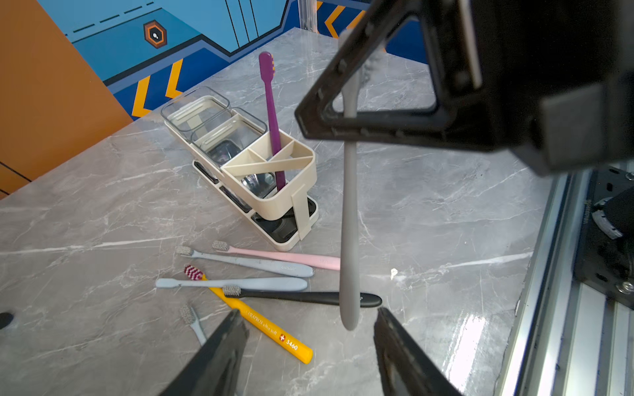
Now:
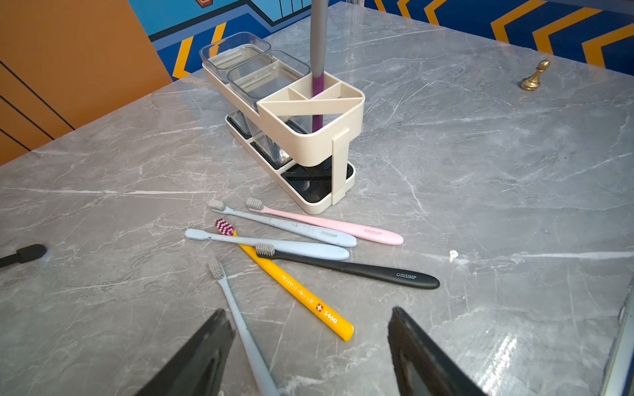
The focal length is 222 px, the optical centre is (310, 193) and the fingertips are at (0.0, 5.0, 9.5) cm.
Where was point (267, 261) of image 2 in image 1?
[235, 300]
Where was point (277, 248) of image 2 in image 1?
[243, 287]
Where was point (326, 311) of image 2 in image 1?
[288, 339]
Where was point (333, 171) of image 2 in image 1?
[295, 213]
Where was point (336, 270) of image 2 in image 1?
[296, 300]
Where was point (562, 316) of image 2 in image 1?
[475, 315]
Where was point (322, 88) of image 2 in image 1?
[279, 147]
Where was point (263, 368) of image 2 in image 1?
out of view
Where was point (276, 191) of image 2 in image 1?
[241, 230]
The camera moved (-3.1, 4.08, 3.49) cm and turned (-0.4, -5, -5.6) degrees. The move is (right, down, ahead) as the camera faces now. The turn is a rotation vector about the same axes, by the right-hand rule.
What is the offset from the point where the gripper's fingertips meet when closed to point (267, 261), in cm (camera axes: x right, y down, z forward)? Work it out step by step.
Same point in image 1: (235, 300)
Lens distortion: small, but non-square pixels can throw off triangulation
Estimated depth ≈ 23.5 cm
Right of the camera ≈ -4.5 cm
Down from the camera ≈ 6.7 cm
Offset = (right, down, depth) - fingertips = (-4.5, 6.7, 23.5) - (0.0, 5.0, 9.5) = (-4.5, 1.7, 14.0) cm
Would the fingertips close on that exact spot? no
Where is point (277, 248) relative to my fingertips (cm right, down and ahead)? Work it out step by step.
Same point in image 1: (243, 287)
Lens distortion: small, but non-square pixels can throw off triangulation
Estimated depth ≈ 24.1 cm
Right of the camera ≈ -3.6 cm
Down from the camera ≈ 5.6 cm
Offset = (right, down, depth) - fingertips = (-3.6, 5.6, 24.1) - (0.0, 5.0, 9.5) = (-3.6, 0.6, 14.6) cm
Would the fingertips close on that exact spot? no
